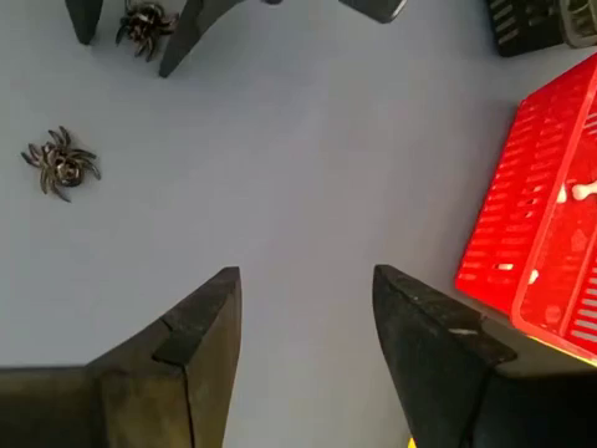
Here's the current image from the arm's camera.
**Hooking the dark spider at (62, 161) and towing it rightward across the picture would take it which way, away from the centre or toward the centre?
[1] away from the centre
[2] toward the centre**
2

**If a marble started at the dark spider and rolled straight toward the left edge of the photo, would it cross the photo's centre line?
[1] no
[2] yes**
1

